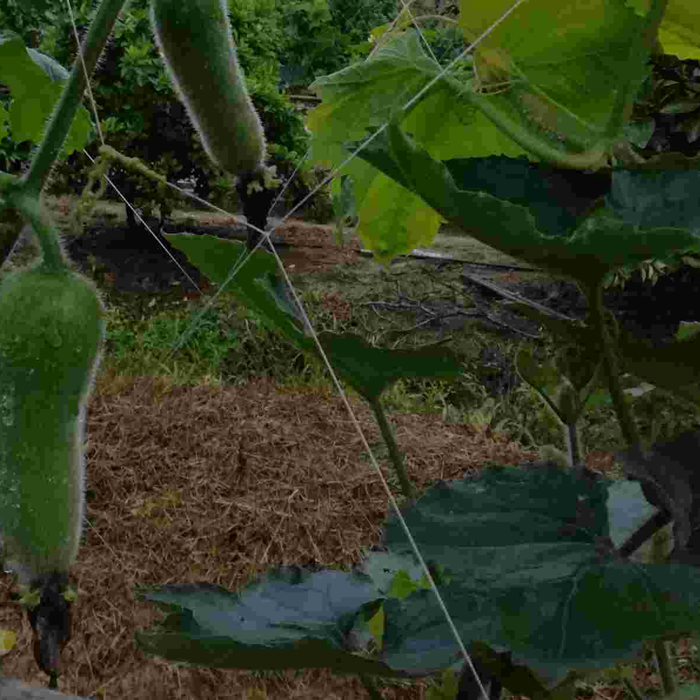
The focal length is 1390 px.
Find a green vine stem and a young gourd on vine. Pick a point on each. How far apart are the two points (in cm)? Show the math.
Green vine stem: at (50, 136), depth ~ 50.5 cm
Young gourd on vine: at (41, 429), depth ~ 51.6 cm
Offset across the image ~ 10.8 cm
Depth offset = 51.6 - 50.5 = 1.1 cm
Total distance = sqrt(offset across the image**2 + depth offset**2) = sqrt(10.8**2 + 1.1**2) = 10.9 cm
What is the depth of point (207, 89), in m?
0.588
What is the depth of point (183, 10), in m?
0.583
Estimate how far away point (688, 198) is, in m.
0.490
